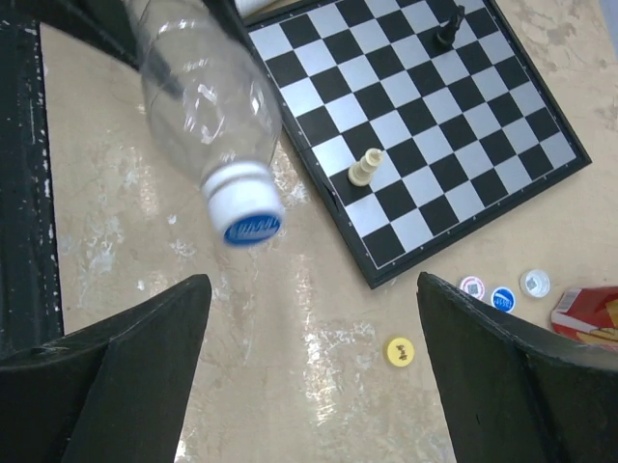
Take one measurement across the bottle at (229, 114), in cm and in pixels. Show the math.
Actual size ≈ 5.8 cm
Edge pixels: (150, 130), (277, 105)
Size in pixels = √((277 − 150)² + (130 − 105)²) = 129 px
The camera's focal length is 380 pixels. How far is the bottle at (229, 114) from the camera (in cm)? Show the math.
Depth = focal length × actual size / size in pixels = 380 × 5.8 / 129 = 17.1 cm
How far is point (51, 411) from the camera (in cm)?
6.2
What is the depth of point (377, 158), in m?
0.341
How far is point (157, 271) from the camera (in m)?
0.369
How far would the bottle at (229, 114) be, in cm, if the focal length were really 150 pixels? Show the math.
Depth = focal length × actual size / size in pixels = 150 × 5.8 / 129 = 6.7 cm
